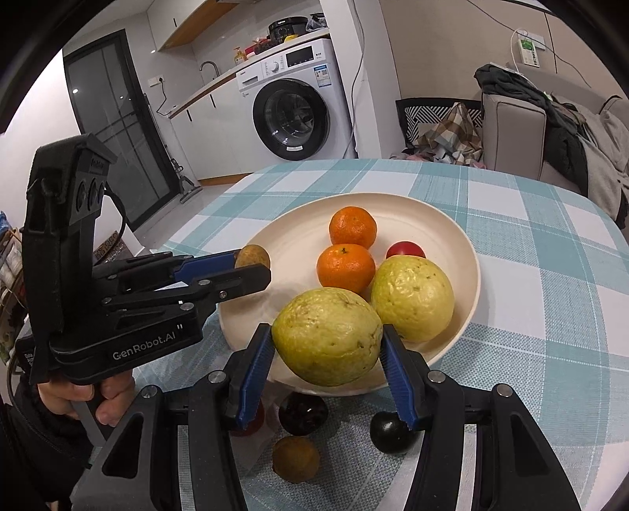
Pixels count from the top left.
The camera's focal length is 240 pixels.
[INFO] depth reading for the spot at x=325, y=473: 9.8 centimeters
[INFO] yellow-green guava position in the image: x=413, y=299
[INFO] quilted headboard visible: no
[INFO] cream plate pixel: x=452, y=232
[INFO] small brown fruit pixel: x=252, y=258
